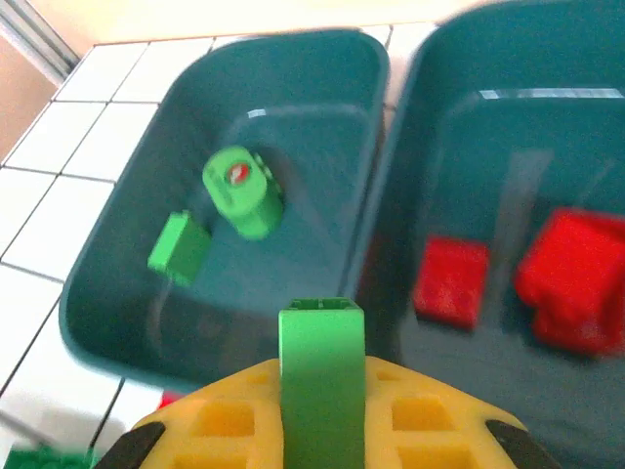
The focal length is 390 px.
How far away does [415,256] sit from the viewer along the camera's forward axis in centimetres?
23.0

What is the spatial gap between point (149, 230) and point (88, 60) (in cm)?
36.0

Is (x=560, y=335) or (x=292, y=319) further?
(x=560, y=335)

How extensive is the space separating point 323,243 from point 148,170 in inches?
5.18

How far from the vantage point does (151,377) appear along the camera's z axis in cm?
17.8

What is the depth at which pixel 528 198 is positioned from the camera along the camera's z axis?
22.9 cm

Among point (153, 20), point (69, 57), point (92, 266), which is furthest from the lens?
point (69, 57)

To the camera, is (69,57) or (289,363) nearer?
(289,363)

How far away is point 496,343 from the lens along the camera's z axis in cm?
19.8

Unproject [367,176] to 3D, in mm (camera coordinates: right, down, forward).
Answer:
(28, -31, 194)

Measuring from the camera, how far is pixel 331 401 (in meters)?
0.065

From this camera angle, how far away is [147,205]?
26.6 cm

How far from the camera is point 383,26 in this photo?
0.349 m

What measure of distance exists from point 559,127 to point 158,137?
0.269 m

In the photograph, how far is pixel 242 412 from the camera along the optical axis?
6.9 cm

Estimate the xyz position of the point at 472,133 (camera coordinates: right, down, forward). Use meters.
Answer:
(0.109, -0.072, 0.261)

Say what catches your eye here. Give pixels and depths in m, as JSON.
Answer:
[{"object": "green-stocked tub", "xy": [108, 323], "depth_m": 0.233}, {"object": "green brick", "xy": [322, 366], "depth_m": 0.065}, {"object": "red-stocked tub", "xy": [586, 137], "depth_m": 0.236}]
